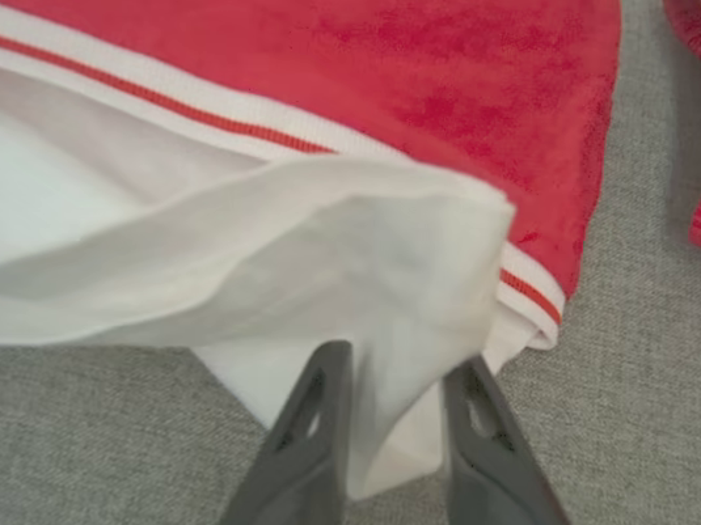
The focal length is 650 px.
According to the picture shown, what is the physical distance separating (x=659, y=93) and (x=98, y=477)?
0.611ft

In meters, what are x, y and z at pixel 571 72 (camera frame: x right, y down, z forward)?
(0.053, -0.046, 0.155)

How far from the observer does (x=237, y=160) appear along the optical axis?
13.4 centimetres

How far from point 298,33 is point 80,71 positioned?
0.04 metres

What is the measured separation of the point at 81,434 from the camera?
140 millimetres

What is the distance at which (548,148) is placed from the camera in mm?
151

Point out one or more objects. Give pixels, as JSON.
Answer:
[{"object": "white cloth", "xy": [126, 215]}]

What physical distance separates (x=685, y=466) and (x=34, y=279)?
143mm

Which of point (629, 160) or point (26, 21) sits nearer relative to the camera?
point (26, 21)

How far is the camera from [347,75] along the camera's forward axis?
0.15 metres

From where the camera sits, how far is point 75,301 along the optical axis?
0.12m

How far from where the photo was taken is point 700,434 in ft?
0.47

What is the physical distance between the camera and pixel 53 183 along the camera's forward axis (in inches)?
5.00

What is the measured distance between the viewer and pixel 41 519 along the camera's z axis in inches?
5.19

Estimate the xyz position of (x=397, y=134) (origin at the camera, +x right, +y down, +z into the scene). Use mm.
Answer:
(10, -27, 142)

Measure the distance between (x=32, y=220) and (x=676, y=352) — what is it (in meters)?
0.14

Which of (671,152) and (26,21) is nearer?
(26,21)
